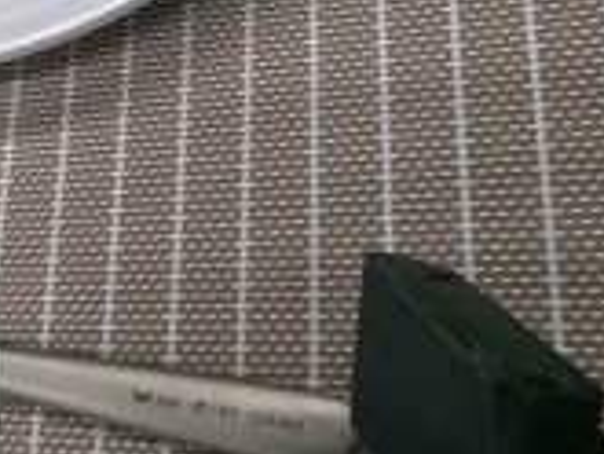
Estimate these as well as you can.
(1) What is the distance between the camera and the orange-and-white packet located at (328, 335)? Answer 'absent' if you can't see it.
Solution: absent
(2) Where in the image can you see a striped placemat? Answer 'absent' if you can't see it.
Solution: (510, 93)
(3) Tell me the distance from the camera to the spot at pixel (565, 236).
Solution: Close to 5.8 inches.
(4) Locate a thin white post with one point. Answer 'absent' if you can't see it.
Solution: absent
(5) Are the camera and the spot at pixel (283, 389) less than 3 inches apart?
Solution: Nope
